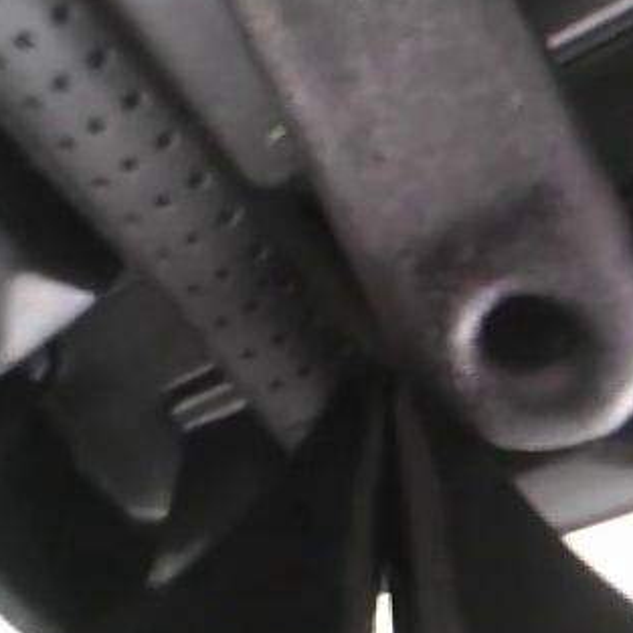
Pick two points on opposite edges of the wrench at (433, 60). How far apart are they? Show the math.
Real size ≈ 2.3 cm
Edge pixels: (293, 126), (522, 19)
Size in the image = √((522 - 293)² + (126 - 19)²) = 253 px
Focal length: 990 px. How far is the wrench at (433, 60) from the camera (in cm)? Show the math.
Depth = focal length × real size / size in the image = 990 × 2.3 / 253 = 9.0 cm
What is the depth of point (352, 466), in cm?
9.1
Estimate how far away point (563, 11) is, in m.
0.099
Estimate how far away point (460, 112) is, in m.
0.088
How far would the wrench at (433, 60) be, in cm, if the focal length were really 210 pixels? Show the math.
Depth = focal length × real size / size in the image = 210 × 2.3 / 253 = 1.9 cm
